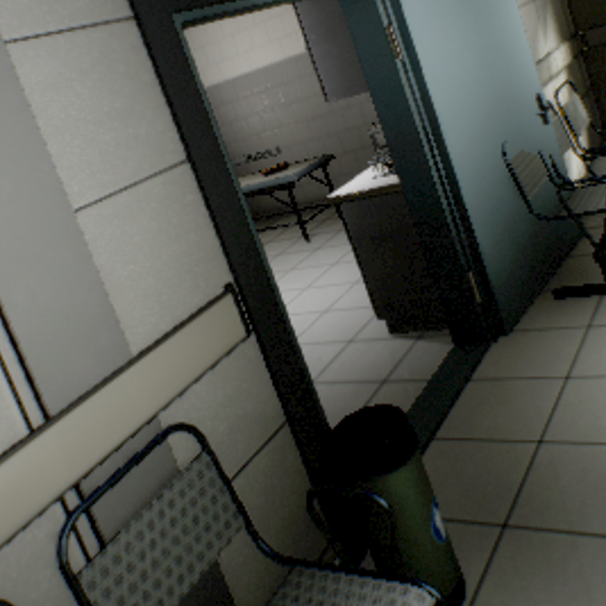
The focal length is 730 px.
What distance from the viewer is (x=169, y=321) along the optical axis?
224cm

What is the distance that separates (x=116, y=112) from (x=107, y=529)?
1.15 m

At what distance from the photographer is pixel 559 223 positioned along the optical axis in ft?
15.4

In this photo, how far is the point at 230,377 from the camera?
244cm

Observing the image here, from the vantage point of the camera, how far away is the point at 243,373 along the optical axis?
2496mm

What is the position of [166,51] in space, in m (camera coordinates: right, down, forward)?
(-0.45, -0.83, 2.26)

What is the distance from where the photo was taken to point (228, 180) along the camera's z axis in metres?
2.46

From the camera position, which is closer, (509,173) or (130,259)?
(130,259)

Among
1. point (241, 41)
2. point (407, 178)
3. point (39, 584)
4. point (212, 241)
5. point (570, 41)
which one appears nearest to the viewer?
point (39, 584)

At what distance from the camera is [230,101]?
28.7 feet

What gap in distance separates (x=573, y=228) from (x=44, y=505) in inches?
157

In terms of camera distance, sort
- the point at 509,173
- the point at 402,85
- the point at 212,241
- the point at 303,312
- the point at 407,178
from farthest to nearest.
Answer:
the point at 303,312 → the point at 509,173 → the point at 407,178 → the point at 402,85 → the point at 212,241

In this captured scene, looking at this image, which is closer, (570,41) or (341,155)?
(570,41)

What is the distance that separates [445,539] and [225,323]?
0.99 m

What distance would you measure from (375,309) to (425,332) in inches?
13.4

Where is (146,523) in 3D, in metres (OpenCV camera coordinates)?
(-0.41, 0.56, 2.04)

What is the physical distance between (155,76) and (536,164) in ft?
9.69

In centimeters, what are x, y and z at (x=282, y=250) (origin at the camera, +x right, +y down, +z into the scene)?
(-22, -59, 757)

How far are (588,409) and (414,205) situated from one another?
1.32 metres

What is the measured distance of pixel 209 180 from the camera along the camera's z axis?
93.8 inches

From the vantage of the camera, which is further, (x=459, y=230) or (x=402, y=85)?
(x=459, y=230)

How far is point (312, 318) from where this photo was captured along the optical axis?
5426mm

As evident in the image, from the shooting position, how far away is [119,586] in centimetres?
195
